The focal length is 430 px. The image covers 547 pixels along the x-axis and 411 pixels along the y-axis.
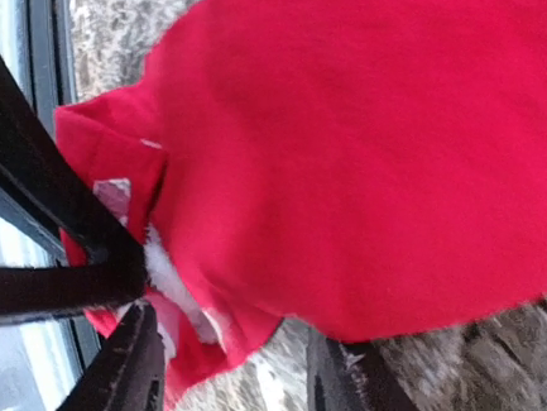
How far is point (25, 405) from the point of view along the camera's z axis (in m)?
0.29

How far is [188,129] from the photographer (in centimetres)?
9.0

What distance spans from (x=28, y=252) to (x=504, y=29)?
22.2 centimetres

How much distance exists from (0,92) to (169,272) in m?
0.06

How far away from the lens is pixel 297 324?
101mm

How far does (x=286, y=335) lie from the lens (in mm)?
104

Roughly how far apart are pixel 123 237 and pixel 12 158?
3.3 centimetres

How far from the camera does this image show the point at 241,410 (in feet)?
0.39

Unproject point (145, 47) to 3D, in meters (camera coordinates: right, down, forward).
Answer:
(-0.037, -0.045, 0.115)

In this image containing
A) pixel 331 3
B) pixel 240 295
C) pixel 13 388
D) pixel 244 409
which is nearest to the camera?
pixel 331 3

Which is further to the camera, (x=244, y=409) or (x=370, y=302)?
(x=244, y=409)

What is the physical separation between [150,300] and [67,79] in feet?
0.32

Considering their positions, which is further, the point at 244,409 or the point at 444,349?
the point at 244,409

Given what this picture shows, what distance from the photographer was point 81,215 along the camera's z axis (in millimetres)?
91

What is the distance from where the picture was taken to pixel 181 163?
0.09 m

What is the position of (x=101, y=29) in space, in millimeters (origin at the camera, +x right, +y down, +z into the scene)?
(-57, -58, 128)

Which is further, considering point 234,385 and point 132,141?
point 234,385

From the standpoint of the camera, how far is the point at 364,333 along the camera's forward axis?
0.249 feet

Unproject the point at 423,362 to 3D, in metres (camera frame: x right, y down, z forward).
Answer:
(0.031, 0.032, 0.082)

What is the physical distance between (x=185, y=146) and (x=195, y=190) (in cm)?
1.0

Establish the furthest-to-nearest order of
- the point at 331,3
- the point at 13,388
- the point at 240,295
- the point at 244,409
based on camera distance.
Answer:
1. the point at 13,388
2. the point at 244,409
3. the point at 240,295
4. the point at 331,3

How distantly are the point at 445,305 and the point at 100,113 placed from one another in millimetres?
88

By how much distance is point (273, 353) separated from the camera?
10.7 cm
